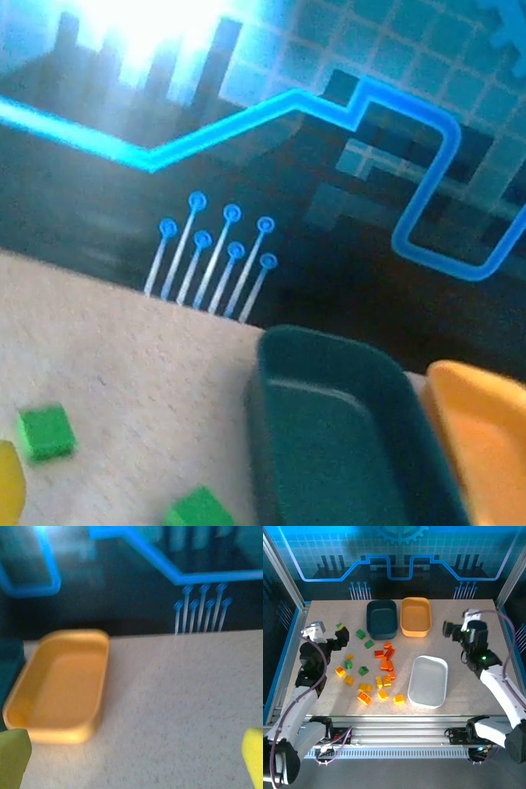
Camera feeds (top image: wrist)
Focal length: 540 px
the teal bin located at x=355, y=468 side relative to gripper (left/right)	right
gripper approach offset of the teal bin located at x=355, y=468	292 millimetres
